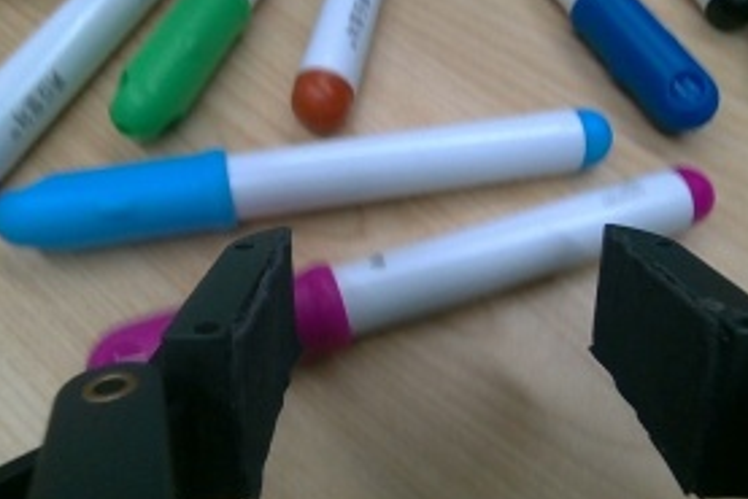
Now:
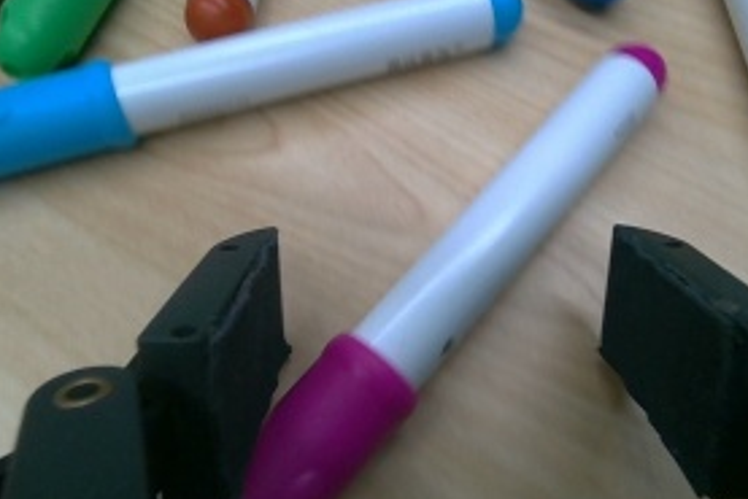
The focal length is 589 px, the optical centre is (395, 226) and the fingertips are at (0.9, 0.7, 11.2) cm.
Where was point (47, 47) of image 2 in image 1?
[159, 111]
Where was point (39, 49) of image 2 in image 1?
[152, 113]
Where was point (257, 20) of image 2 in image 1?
[356, 103]
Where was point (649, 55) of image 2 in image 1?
[698, 178]
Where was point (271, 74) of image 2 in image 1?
[371, 173]
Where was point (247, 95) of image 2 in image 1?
[350, 196]
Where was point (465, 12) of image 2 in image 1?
[560, 141]
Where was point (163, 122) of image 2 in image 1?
[267, 211]
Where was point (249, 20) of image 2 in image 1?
[350, 105]
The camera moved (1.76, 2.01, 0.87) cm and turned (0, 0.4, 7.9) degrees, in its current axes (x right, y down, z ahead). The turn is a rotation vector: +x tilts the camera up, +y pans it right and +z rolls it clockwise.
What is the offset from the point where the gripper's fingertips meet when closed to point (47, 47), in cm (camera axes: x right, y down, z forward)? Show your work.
In image 1: (159, 111)
Lens distortion: small
Corrected for the turn = (159, 111) rotated by (0, -0.4, -7.9) degrees = (141, 145)
Disparity in y = 145 − 47 = 98 px
Pixels from centre = 145 − 226 = -81 px
Depth = (focal length × move down − pixels from centre × move ahead) / disparity = (589 × 2.01 − (-81) × 0.87) / 98 = (1183.89 − (-70.47)) / 98 = 1254.36 / 98 = 12.8 cm
Right of the camera = (x − centre x) × depth / focal length = (47 − 395) × 12.8 / 589 = -7.6 cm
Down from the camera = (y − centre y) × depth / focal length = (47 − 226) × 12.8 / 589 = -3.9 cm
Offset = (right, down, depth) − fingertips = (-7.6, -3.9, 12.8) − (0.9, 0.7, 11.2) = (-8.5, -4.6, 1.6) cm
Between the fingers? no
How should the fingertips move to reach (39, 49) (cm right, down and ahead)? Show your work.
In image 1: (152, 113)
Lens distortion: small
Corrected for the turn = (152, 113) rotated by (0, -0.4, -7.9) degrees = (134, 148)
Disparity in y = 148 − 49 = 99 px
Pixels from centre = 148 − 226 = -78 px
Depth = (focal length × move down − pixels from centre × move ahead) / disparity = (589 × 2.01 − (-78) × 0.87) / 99 = (1183.89 − (-67.86)) / 99 = 1251.75 / 99 = 12.6 cm
Right of the camera = (x − centre x) × depth / focal length = (39 − 395) × 12.6 / 589 = -7.6 cm
Down from the camera = (y − centre y) × depth / focal length = (49 − 226) × 12.6 / 589 = -3.8 cm
Offset = (right, down, depth) − fingertips = (-7.6, -3.8, 12.6) − (0.9, 0.7, 11.2) = (-8.5, -4.5, 1.4) cm
Between the fingers? no
